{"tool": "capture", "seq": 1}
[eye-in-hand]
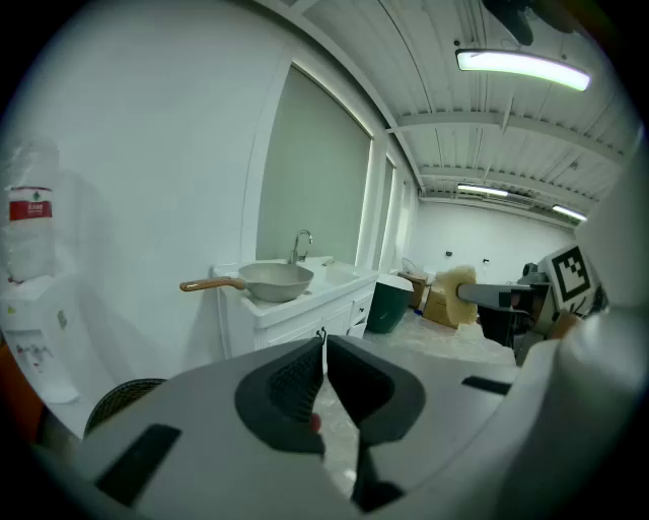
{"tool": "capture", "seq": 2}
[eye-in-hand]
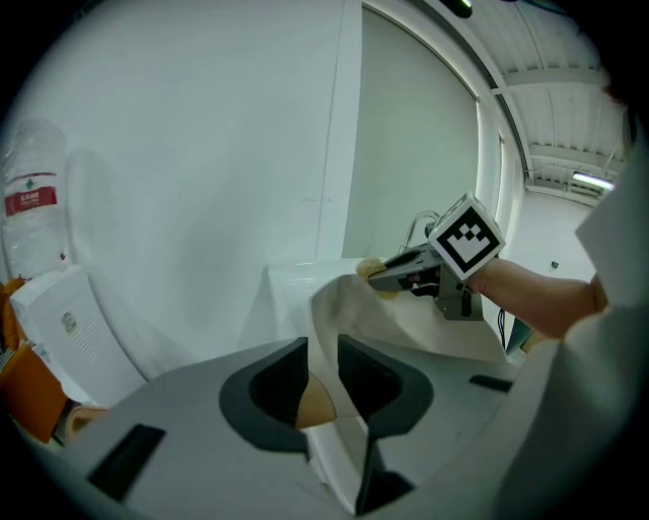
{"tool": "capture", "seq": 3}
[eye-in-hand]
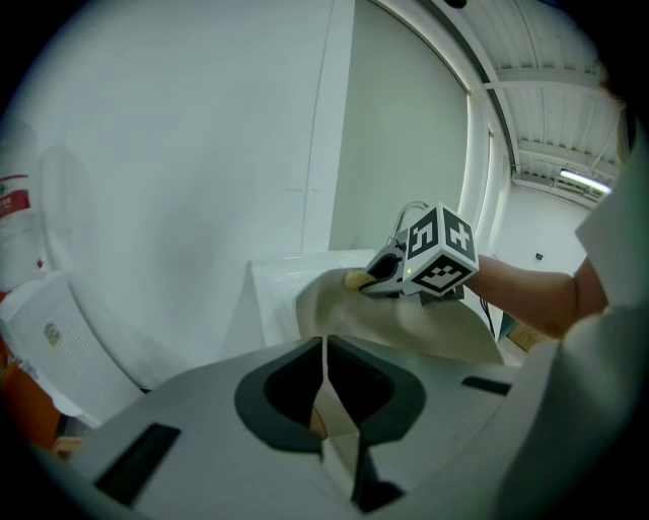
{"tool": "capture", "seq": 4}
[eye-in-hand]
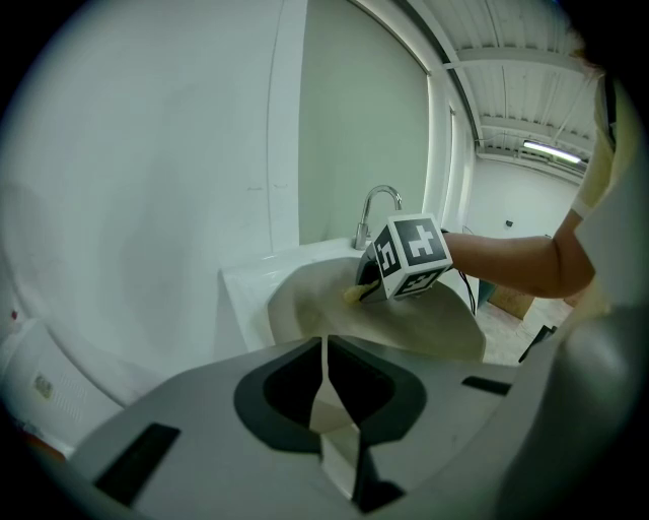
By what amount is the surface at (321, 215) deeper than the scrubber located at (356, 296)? 0.4 m.
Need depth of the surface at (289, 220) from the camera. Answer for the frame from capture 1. 1.2 m.
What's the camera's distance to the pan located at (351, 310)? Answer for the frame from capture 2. 0.3 m.
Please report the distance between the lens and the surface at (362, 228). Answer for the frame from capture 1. 2.2 m.
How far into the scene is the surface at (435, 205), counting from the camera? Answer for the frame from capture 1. 4.6 m.
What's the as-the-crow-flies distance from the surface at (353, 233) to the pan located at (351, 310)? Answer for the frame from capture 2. 0.5 m.
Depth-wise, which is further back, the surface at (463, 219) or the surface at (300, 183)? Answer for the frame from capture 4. The surface at (463, 219).
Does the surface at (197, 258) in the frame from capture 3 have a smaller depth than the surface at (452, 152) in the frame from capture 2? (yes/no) Yes.
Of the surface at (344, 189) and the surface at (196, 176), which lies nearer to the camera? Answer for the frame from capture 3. The surface at (196, 176).
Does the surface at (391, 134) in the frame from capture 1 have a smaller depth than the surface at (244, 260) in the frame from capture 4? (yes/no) No.
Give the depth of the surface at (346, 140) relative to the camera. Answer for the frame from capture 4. 0.6 m.
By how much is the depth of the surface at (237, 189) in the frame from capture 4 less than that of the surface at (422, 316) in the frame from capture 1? 1.8 m.
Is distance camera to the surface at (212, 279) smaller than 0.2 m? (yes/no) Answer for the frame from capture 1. No.
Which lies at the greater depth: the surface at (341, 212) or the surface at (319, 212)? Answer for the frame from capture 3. The surface at (341, 212).
